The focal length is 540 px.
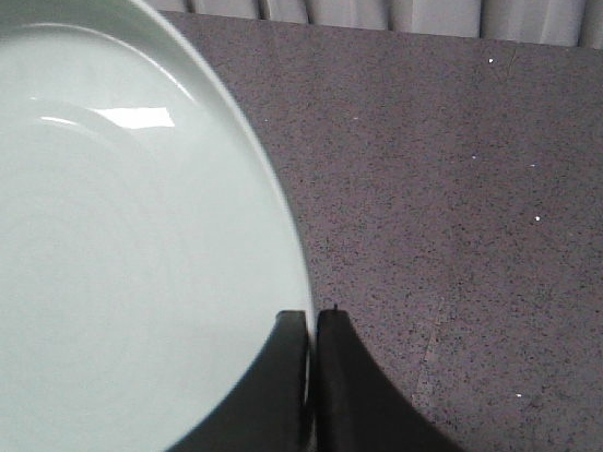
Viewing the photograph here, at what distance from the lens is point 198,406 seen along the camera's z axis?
0.507 ft

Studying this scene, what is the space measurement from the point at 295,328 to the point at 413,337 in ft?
1.18

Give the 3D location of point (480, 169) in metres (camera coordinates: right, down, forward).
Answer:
(0.186, -0.059, 0.558)

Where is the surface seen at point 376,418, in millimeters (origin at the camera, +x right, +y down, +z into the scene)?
(10, 27, 76)

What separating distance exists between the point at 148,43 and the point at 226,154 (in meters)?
0.04

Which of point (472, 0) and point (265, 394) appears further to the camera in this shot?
point (472, 0)

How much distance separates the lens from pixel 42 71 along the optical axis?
0.508ft

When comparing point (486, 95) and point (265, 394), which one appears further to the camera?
point (486, 95)

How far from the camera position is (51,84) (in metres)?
0.15

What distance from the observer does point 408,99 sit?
649 mm

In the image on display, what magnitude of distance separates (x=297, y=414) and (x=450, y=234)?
453mm

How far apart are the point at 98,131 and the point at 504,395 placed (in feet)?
1.19

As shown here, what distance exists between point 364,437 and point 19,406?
14.9cm

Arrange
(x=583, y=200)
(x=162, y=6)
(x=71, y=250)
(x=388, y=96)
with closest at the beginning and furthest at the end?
(x=71, y=250)
(x=583, y=200)
(x=388, y=96)
(x=162, y=6)

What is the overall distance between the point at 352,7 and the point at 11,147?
2.261 ft

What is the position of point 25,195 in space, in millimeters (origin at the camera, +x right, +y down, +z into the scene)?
(-82, -9, 163)

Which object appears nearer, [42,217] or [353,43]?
[42,217]

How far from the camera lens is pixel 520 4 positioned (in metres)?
0.69

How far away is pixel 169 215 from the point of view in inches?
5.81

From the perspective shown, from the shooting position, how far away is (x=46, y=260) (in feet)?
0.54

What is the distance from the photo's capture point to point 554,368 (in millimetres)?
411

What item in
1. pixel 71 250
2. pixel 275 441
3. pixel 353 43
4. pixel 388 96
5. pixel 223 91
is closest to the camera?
pixel 275 441

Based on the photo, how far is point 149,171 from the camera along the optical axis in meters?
0.15
